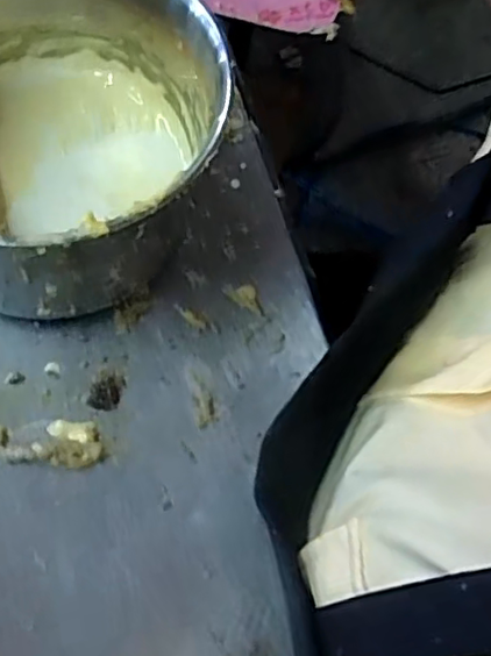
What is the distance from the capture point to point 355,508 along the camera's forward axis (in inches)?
9.98

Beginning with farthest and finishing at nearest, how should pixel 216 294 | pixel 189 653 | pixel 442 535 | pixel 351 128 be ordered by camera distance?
pixel 351 128
pixel 216 294
pixel 189 653
pixel 442 535

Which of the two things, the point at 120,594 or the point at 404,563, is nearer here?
the point at 404,563

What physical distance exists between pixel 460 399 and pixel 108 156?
243mm

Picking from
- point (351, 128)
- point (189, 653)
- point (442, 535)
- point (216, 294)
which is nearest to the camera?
point (442, 535)

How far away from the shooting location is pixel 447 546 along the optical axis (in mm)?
213

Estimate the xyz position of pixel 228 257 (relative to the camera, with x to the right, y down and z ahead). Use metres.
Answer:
(-0.010, -0.041, 0.404)

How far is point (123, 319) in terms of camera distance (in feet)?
1.276

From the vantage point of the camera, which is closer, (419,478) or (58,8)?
(419,478)

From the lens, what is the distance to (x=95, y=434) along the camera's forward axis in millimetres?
366

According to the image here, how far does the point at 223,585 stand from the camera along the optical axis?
0.356 meters

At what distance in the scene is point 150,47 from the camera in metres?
0.374

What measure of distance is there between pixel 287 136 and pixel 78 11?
898 millimetres

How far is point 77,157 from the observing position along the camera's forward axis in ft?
1.288

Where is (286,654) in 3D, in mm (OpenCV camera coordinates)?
(17, 144, 349)

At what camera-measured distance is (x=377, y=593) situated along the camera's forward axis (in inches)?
8.96

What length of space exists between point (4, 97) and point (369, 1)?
1234mm

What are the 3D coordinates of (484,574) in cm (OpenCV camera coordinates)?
(6.0, 6.1, 19.6)

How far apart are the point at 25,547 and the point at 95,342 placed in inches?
4.10

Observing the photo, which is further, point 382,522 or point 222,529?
point 222,529

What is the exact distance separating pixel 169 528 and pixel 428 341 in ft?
0.525

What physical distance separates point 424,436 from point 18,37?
304 millimetres

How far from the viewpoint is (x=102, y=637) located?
1.110 ft
